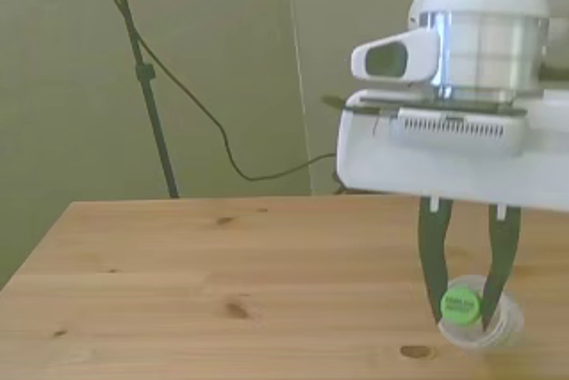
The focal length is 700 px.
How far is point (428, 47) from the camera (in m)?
0.457
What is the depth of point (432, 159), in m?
0.497
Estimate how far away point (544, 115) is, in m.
0.463
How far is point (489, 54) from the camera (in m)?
0.443
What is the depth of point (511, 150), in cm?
47.6
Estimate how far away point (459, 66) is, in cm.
45.0
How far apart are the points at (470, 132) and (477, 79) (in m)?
0.046
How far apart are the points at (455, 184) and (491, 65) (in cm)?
9.0
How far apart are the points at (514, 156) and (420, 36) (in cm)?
10.2
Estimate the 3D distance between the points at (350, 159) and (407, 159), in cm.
4.5
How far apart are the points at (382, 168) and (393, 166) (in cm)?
0.8
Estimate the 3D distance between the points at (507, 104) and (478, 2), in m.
0.070
